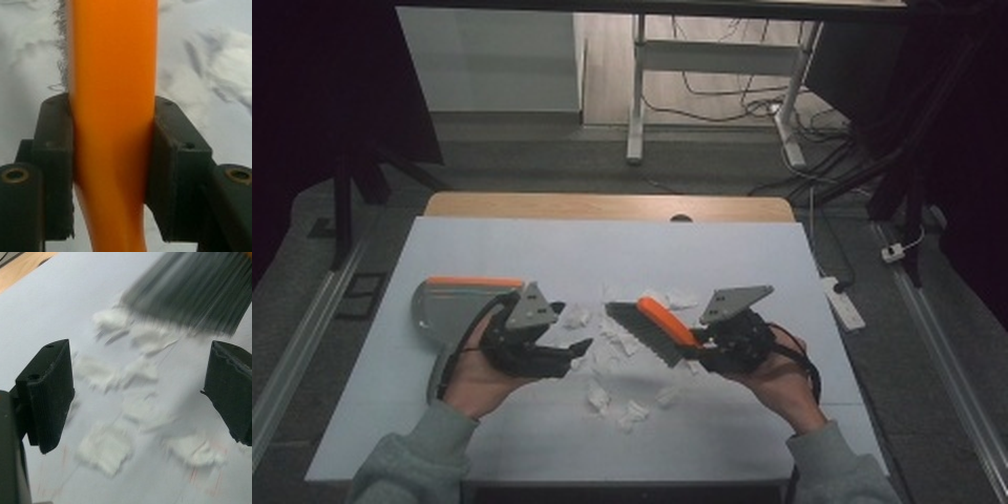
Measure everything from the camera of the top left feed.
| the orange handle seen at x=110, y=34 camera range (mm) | 83 |
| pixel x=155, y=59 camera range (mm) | 89 |
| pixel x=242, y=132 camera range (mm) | 239 |
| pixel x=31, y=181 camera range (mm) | 68 |
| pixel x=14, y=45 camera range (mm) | 232 |
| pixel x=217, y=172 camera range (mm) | 77 |
